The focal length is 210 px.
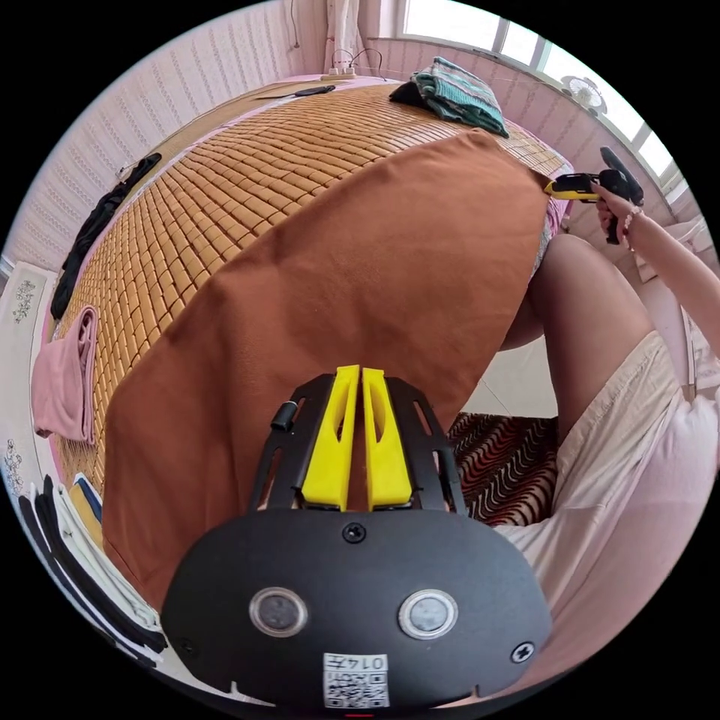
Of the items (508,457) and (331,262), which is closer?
(331,262)

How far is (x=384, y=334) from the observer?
0.576 ft

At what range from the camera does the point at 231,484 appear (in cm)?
14.6

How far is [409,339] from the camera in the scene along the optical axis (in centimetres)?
17.6

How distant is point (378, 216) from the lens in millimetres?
195

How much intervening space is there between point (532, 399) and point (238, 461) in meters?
0.97

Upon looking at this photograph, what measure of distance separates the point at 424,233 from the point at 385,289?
0.283ft

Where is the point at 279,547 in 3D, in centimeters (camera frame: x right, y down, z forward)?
(-2.2, 4.7, 4.1)

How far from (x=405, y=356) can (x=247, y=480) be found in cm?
16.9

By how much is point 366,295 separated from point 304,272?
0.207ft

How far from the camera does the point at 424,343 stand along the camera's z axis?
176 millimetres

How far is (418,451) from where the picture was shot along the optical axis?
0.245 feet

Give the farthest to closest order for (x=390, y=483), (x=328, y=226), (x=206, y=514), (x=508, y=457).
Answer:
1. (x=508, y=457)
2. (x=328, y=226)
3. (x=206, y=514)
4. (x=390, y=483)

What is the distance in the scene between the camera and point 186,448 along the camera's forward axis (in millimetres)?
143

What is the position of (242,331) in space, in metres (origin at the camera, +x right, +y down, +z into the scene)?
(-0.106, -0.031, 0.169)

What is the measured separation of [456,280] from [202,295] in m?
0.25

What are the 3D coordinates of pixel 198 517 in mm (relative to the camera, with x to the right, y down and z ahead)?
(-154, 140, 131)

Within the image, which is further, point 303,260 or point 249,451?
point 303,260

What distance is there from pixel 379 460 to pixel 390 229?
21.6 cm

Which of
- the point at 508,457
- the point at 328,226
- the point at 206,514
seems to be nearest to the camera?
the point at 206,514

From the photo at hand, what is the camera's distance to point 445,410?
0.17m

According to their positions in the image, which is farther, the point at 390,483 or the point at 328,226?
the point at 328,226

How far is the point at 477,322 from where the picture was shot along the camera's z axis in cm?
18.2
